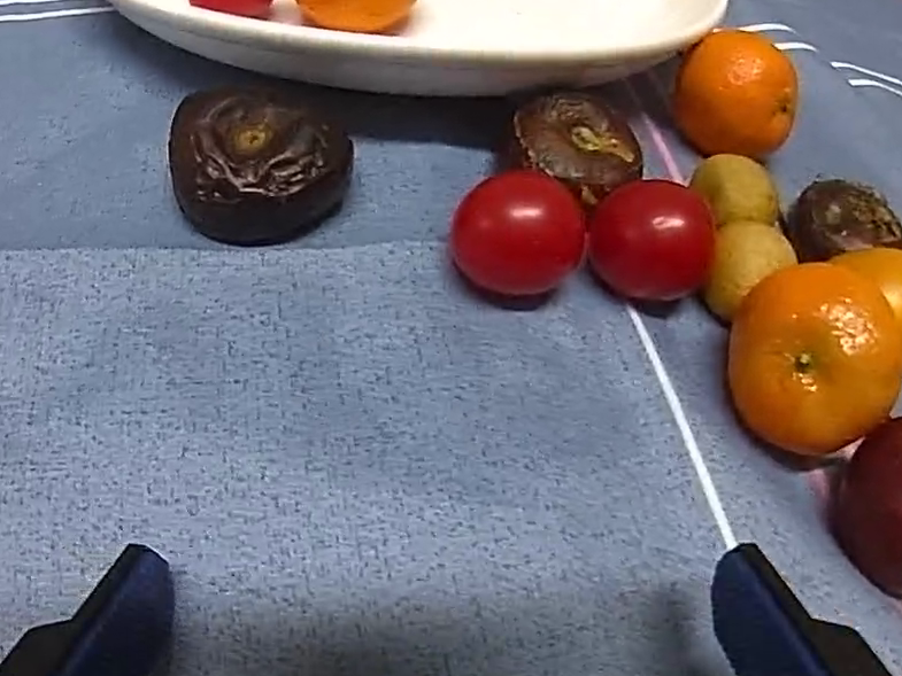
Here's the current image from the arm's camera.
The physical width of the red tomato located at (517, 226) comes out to 3 cm.
